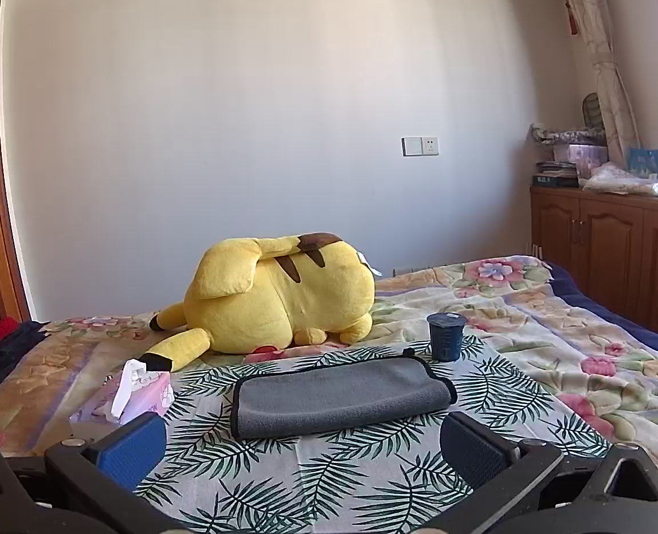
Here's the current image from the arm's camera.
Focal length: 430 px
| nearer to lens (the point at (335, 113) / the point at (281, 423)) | point at (281, 423) |
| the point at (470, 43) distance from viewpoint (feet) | 6 |
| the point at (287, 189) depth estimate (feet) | 6 |
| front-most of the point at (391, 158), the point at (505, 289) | point at (505, 289) |
